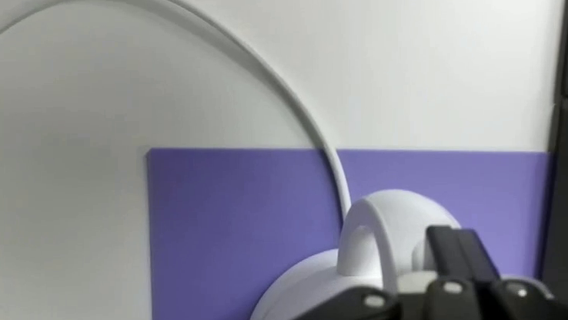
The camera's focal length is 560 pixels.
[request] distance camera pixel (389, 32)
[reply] 338 mm
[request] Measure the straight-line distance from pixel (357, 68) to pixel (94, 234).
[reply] 181 mm
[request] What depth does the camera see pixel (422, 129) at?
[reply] 345 mm
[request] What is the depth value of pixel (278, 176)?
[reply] 341 mm
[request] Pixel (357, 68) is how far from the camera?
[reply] 339 mm
